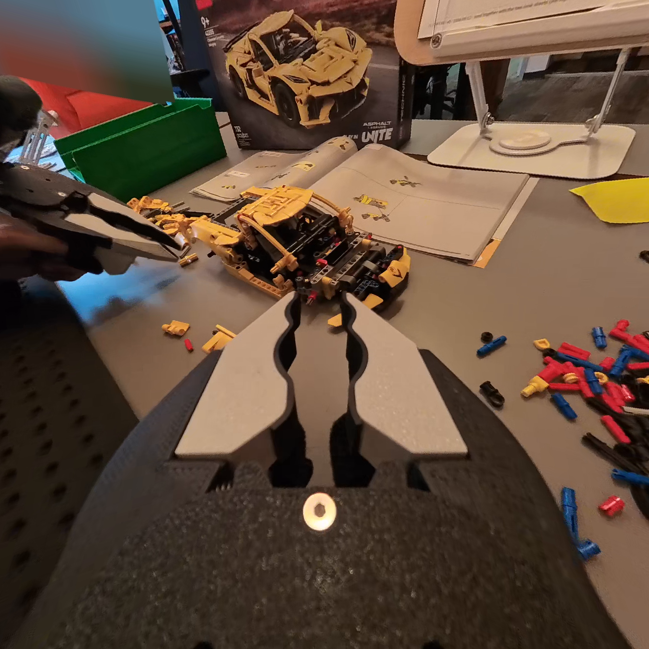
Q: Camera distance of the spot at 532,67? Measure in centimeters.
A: 265.8 cm
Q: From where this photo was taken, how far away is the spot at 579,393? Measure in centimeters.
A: 17.2 cm
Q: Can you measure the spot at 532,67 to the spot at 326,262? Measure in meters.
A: 3.985 m
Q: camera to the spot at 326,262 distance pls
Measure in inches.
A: 10.2 in
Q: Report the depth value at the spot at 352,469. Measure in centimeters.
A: 16.7 cm
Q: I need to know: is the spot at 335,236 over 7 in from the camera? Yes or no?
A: Yes
